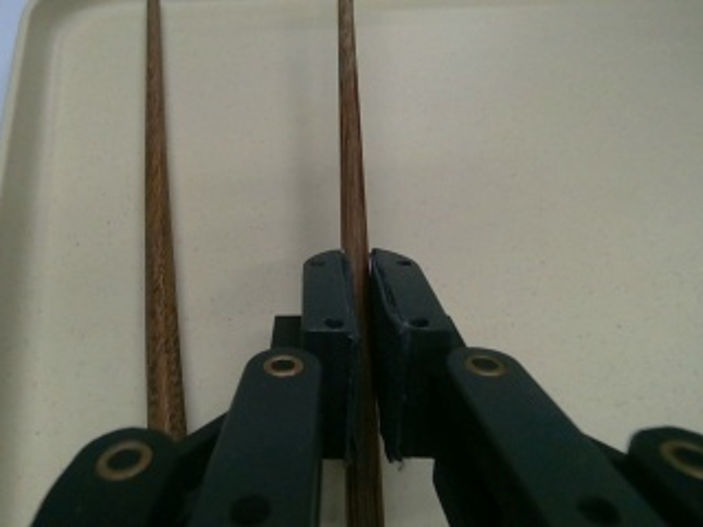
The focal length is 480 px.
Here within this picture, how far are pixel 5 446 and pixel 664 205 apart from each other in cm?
19.3

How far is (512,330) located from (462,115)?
8.5 centimetres

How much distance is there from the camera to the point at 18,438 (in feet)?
0.29

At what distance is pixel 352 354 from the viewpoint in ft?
0.25

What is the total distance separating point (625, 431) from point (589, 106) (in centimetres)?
12.8

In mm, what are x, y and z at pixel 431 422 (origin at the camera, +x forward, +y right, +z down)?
(78, 13, 26)

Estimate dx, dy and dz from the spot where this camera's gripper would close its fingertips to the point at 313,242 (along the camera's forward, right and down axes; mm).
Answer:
(13, -9, -13)

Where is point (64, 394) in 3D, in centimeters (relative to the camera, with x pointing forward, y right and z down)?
(9.7, -6.2, 2.8)

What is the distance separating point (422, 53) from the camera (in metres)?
0.19

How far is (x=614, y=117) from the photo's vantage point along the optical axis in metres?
0.19

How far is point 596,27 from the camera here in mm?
224

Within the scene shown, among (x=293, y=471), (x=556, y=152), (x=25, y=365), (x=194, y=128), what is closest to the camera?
(x=293, y=471)

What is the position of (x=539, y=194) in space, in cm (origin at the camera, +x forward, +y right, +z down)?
(15.6, 5.9, -2.2)

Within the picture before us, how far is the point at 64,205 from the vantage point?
0.12 meters

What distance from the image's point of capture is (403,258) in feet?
0.33

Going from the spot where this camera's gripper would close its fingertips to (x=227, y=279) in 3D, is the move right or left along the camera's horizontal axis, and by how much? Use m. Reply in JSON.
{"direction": "left", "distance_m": 0.031}

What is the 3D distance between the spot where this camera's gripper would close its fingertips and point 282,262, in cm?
2.2

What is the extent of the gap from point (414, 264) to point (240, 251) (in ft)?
0.17

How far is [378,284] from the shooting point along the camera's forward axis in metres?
0.09

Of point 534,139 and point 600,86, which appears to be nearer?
point 534,139

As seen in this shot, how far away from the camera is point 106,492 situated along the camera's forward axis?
1.88 inches

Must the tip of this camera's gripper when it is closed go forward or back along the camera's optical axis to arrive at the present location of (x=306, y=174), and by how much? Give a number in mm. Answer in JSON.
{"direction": "forward", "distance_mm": 31}

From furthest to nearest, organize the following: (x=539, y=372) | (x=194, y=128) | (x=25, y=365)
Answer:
(x=194, y=128), (x=539, y=372), (x=25, y=365)

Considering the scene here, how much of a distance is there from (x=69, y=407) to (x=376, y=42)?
168 mm

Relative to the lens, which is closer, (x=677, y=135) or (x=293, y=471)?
(x=293, y=471)

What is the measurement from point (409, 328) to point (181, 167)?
9.5 centimetres

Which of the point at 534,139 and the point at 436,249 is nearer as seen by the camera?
the point at 436,249
